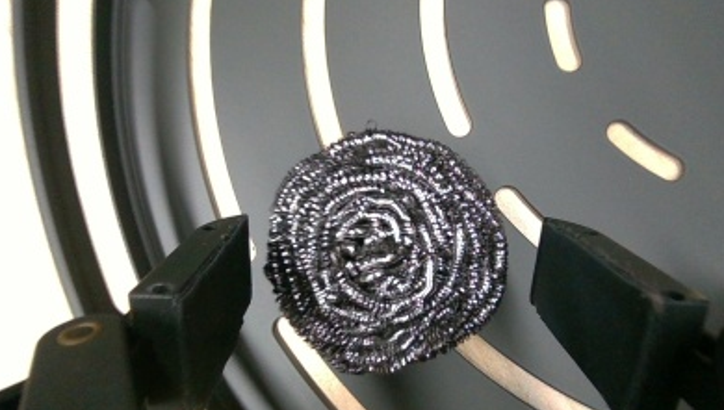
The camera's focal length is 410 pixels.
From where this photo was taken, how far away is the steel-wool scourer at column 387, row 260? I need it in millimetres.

91 millimetres.

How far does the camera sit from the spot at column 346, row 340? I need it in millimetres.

94 millimetres.

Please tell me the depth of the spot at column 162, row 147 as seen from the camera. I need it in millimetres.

136 millimetres.

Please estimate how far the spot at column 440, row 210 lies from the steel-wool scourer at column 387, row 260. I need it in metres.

0.017 metres.

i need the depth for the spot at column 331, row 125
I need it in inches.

5.3 inches.

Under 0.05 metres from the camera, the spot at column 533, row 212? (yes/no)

No.

